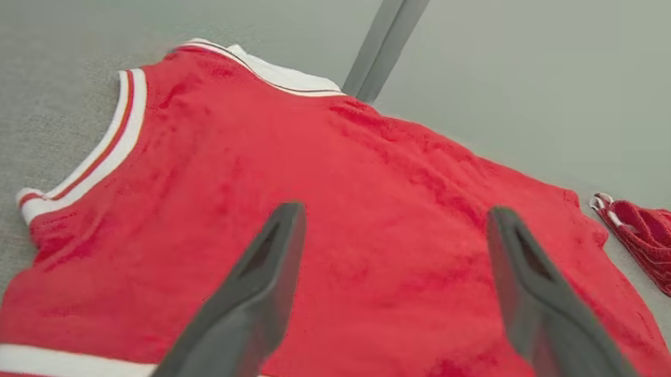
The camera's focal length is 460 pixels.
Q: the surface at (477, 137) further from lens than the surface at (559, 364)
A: yep
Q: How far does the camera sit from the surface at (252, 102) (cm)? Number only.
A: 32.0
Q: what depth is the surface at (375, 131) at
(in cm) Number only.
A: 37.5
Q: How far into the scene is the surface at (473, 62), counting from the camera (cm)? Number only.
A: 68.1
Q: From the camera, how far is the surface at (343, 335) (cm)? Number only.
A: 20.6
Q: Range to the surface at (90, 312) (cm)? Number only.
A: 16.7
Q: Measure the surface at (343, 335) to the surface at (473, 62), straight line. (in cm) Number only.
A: 57.7
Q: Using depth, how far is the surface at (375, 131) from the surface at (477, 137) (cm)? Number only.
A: 45.6
